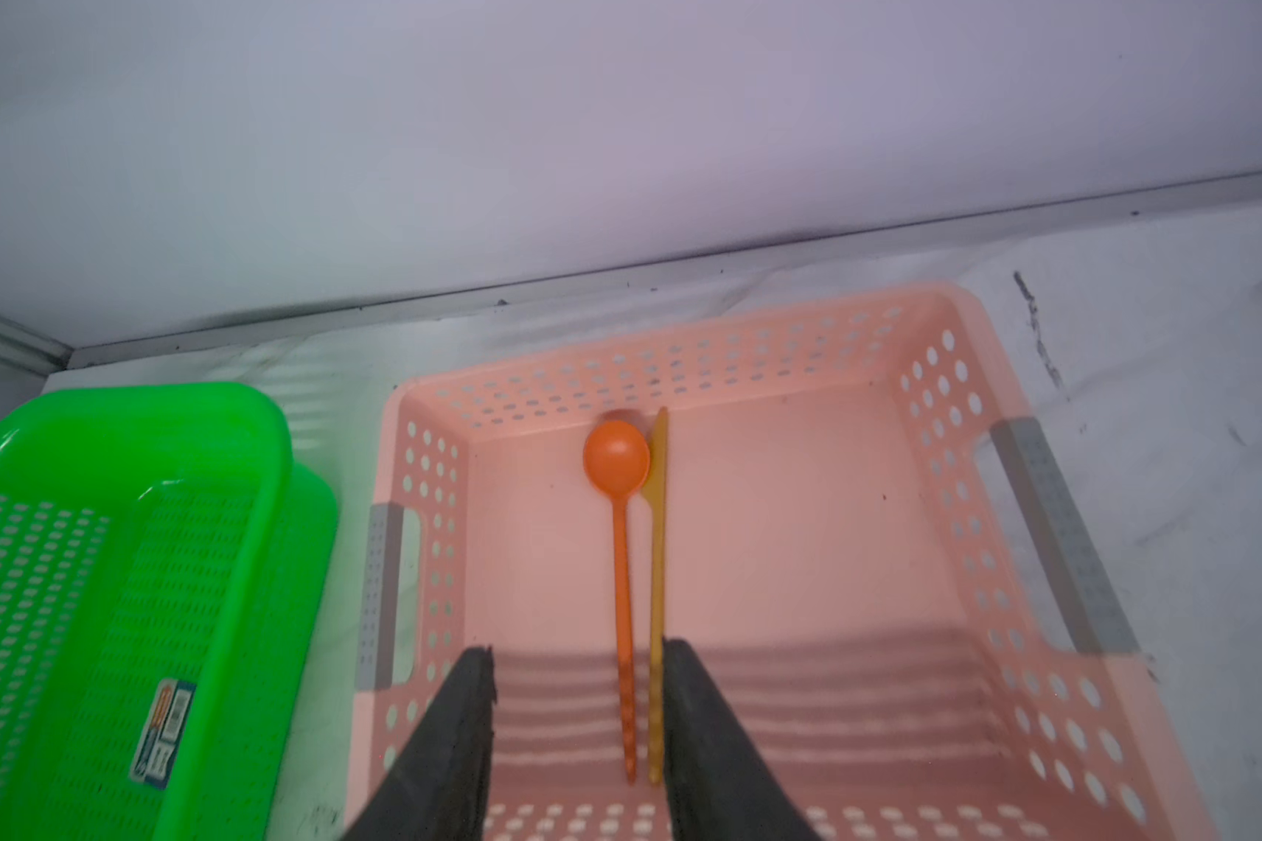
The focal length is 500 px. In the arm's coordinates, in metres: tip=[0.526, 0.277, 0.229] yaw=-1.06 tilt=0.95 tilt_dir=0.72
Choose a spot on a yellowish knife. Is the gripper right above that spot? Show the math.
Yellowish knife: pixel (657, 568)
Spot straight below the gripper: (671, 651)
Error right in the picture ≈ -0.003 m
Error up in the picture ≈ 0.040 m
Picture right, in the arm's axes = (cos(yaw), sin(yaw)) = (cos(-1.06), sin(-1.06)) = (0.489, -0.872)
Picture up, in the arm's axes = (-sin(yaw), cos(yaw)) = (0.872, 0.489)
Move = error right × picture right + error up × picture up = -0.003 × (0.489, -0.872) + 0.040 × (0.872, 0.489) = (0.033, 0.022) m
Goal = tip + move = (0.526, 0.277) + (0.033, 0.022) = (0.559, 0.299) m
Length of the move = √(0.033² + 0.022²) = 0.040 m
Lined up (within 0.02 m)? 0.040 ≥ 0.02, so no
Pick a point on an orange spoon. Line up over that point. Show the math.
Orange spoon: pixel (618, 491)
Spot straight below the gripper: (671, 651)
Error right in the picture ≈ -0.022 m
Error up in the picture ≈ 0.081 m
Picture right, in the arm's axes = (cos(yaw), sin(yaw)) = (cos(-1.06), sin(-1.06)) = (0.489, -0.872)
Picture up, in the arm's axes = (-sin(yaw), cos(yaw)) = (0.872, 0.489)
Move = error right × picture right + error up × picture up = -0.022 × (0.489, -0.872) + 0.081 × (0.872, 0.489) = (0.060, 0.059) m
Goal = tip + move = (0.526, 0.277) + (0.060, 0.059) = (0.586, 0.336) m
Length of the move = √(0.060² + 0.059²) = 0.084 m
Lined up to begin with (within 0.02 m)? 0.084 ≥ 0.02, so no
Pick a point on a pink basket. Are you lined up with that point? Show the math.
Pink basket: pixel (943, 446)
Spot straight below the gripper: (671, 651)
Error right in the picture ≈ 0.144 m
Error up in the picture ≈ 0.083 m
Picture right, in the arm's axes = (cos(yaw), sin(yaw)) = (cos(-1.06), sin(-1.06)) = (0.489, -0.872)
Picture up, in the arm's axes = (-sin(yaw), cos(yaw)) = (0.872, 0.489)
Move = error right × picture right + error up × picture up = 0.144 × (0.489, -0.872) + 0.083 × (0.872, 0.489) = (0.143, -0.085) m
Goal = tip + move = (0.526, 0.277) + (0.143, -0.085) = (0.669, 0.192) m
Length of the move = √(0.143² + (-0.085)²) = 0.166 m
Lined up (within 0.02 m)? 0.166 ≥ 0.02, so no
